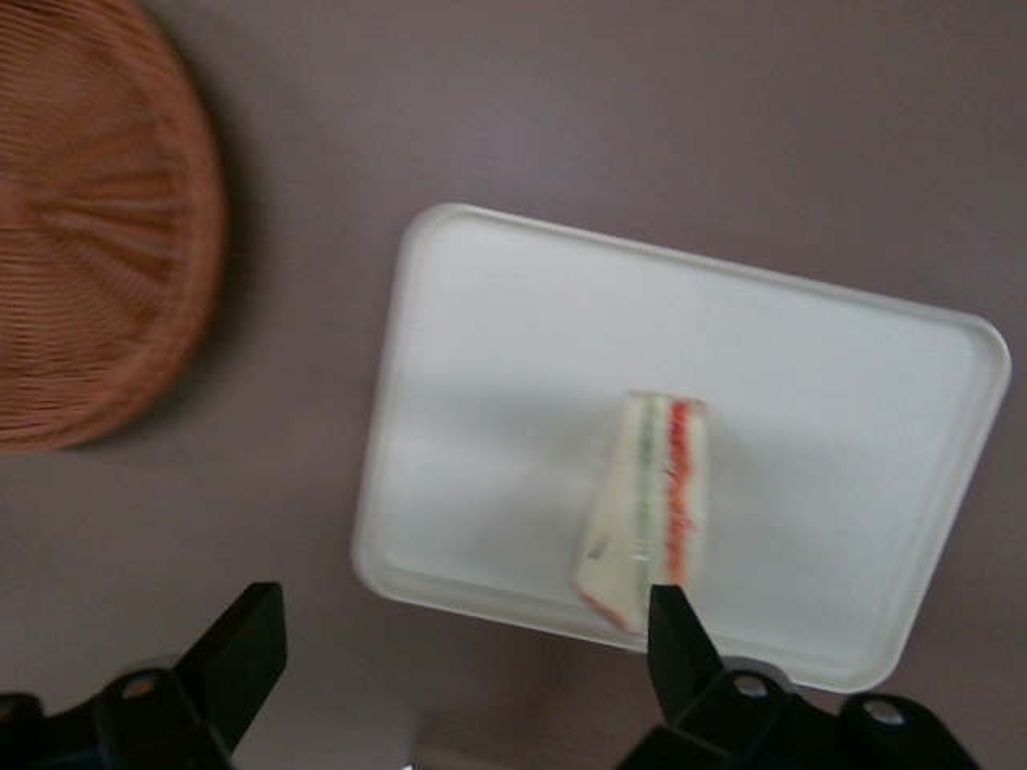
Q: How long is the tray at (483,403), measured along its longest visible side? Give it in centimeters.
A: 38.7 centimeters
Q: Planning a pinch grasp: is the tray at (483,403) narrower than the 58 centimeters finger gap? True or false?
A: true
